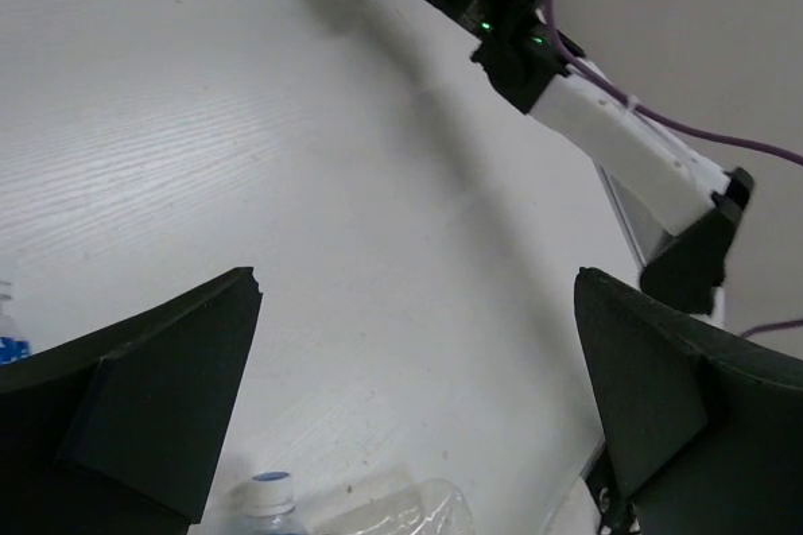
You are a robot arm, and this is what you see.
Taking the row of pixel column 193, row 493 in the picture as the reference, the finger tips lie above it.
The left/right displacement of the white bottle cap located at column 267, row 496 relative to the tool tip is 4.2 in left.
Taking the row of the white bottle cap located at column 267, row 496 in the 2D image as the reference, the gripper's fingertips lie above it.
